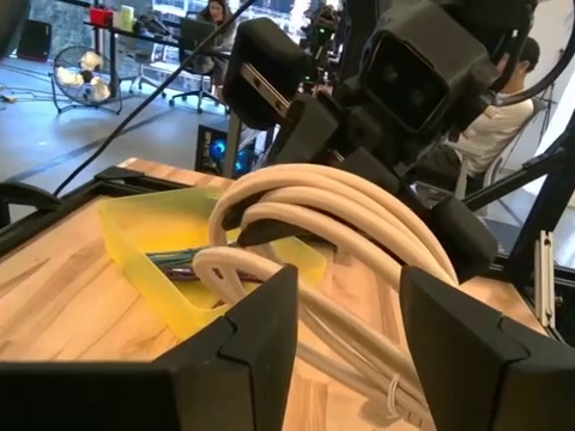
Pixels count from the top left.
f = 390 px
depth to the coil @ column 326, row 208 (metres) ... 0.15
depth reading for point column 145, row 307 (metres) ... 0.45
camera-to-point column 201, row 24 distance (metres) ... 3.83
point column 126, row 34 vs point column 532, row 171 farther ... point column 126, row 34
lens-to-point column 119, row 84 distance (metres) ... 4.43
depth of point column 546, row 286 (metres) ... 0.58
estimated 3D distance, point column 546, row 286 to the coil @ column 326, row 208 (metres) ... 0.59
